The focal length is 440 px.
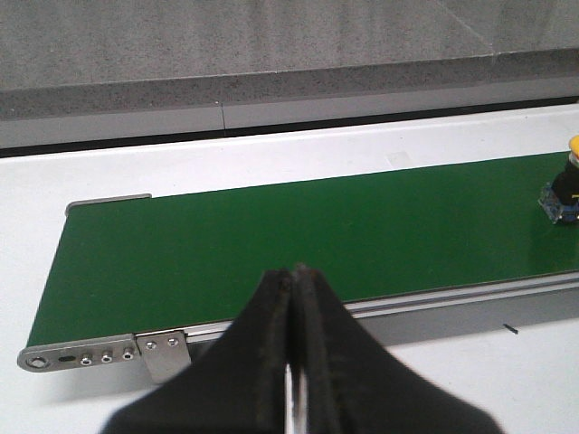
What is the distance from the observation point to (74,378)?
0.368 metres

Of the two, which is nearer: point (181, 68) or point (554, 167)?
point (554, 167)

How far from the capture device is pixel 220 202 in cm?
42.9

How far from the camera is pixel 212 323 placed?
0.328 m

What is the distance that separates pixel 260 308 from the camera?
3.71 inches

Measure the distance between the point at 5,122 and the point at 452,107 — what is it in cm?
61.3

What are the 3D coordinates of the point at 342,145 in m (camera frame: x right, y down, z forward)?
(0.073, -0.072, 0.619)

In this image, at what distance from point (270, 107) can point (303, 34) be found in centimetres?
13.2

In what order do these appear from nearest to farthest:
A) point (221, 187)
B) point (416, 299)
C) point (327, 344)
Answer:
1. point (327, 344)
2. point (416, 299)
3. point (221, 187)

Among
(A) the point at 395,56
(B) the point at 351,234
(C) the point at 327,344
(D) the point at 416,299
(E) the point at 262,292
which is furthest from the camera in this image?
(A) the point at 395,56

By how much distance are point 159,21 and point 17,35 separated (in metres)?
0.205

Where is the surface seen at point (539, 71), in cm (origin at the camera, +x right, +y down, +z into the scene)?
(35.4, -17.7, 63.5)

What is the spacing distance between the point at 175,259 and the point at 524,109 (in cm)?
58.2

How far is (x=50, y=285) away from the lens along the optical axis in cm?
35.6

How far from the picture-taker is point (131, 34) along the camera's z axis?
660 mm

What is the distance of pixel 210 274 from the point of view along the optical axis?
14.27 inches

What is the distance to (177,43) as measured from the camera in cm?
63.6

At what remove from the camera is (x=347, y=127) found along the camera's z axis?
65.4 centimetres

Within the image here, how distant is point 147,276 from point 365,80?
0.394 meters

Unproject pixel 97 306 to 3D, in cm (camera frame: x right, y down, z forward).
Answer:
(-14.7, 8.3, 34.0)

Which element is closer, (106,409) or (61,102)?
(106,409)

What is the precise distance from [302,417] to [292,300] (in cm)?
2.5
